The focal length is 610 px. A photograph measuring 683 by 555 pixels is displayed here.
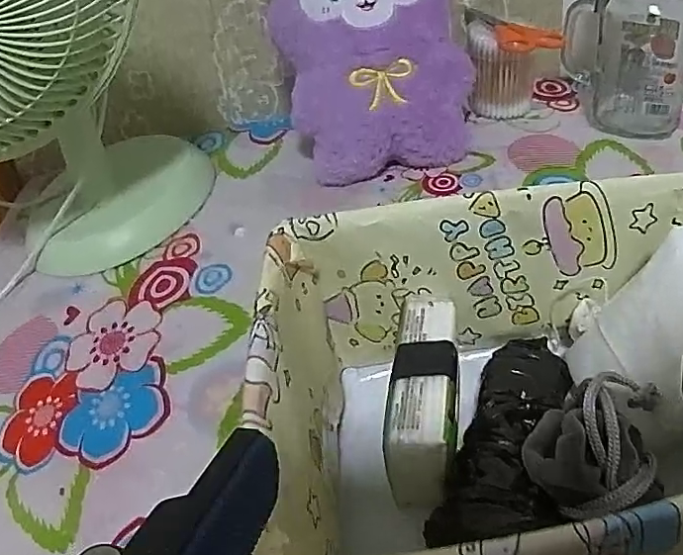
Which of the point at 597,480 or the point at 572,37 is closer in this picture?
the point at 597,480

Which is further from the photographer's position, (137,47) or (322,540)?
(137,47)

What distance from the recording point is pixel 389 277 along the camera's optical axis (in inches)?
10.13

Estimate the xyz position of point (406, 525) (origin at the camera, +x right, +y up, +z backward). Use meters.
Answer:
(0.023, -0.101, -0.233)

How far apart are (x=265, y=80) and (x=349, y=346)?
331 mm

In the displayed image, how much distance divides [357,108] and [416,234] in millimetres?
193

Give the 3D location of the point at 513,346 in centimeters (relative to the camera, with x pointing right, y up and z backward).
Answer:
(7.6, -3.1, -26.3)

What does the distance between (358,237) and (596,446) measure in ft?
0.402

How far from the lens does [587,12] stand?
0.410 metres

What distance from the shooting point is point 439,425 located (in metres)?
0.208

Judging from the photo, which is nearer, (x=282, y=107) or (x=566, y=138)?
(x=566, y=138)

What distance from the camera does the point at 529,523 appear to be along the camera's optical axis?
0.627ft

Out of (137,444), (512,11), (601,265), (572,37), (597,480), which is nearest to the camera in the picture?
(597,480)

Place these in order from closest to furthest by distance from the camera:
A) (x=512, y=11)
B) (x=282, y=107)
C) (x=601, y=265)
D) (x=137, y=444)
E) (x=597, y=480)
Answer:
(x=597, y=480), (x=601, y=265), (x=137, y=444), (x=512, y=11), (x=282, y=107)

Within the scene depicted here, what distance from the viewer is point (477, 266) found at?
25.3 cm

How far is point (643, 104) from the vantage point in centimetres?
40.5

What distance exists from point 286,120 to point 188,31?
123 mm

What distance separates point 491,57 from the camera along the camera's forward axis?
447 millimetres

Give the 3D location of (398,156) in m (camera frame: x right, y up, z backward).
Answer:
(0.040, 0.087, -0.435)

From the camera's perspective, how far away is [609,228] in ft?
0.791

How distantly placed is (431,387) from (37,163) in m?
0.507

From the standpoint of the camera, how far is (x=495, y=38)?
1.430ft

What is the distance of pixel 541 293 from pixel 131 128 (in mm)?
439
